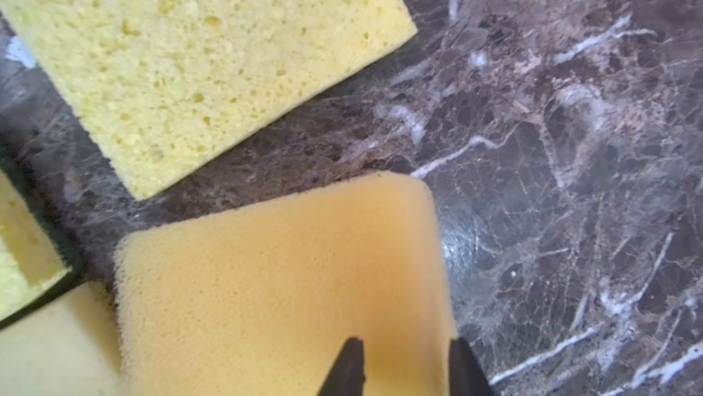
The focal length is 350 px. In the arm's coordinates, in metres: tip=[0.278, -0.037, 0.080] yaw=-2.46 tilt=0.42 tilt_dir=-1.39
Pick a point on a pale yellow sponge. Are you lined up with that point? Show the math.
Pale yellow sponge: pixel (199, 16)
Going straight down, the gripper lands at: (373, 254)
Error right in the picture ≈ -0.065 m
Error up in the picture ≈ 0.095 m
Picture right, in the arm's axes = (cos(yaw), sin(yaw)) = (cos(-2.46), sin(-2.46)) = (-0.777, -0.630)
Picture up, in the arm's axes = (-sin(yaw), cos(yaw)) = (0.630, -0.777)
Move = error right * picture right + error up * picture up = -0.065 * (-0.777, -0.630) + 0.095 * (0.630, -0.777) = (0.110, -0.033) m
Target = tip + move = (0.278, -0.037) + (0.110, -0.033) = (0.388, -0.070) m
Distance to move = sqrt(0.110^2 + (-0.033)^2) = 0.115 m
Lined up (within 0.02 m)? 0.115 >= 0.02, so no
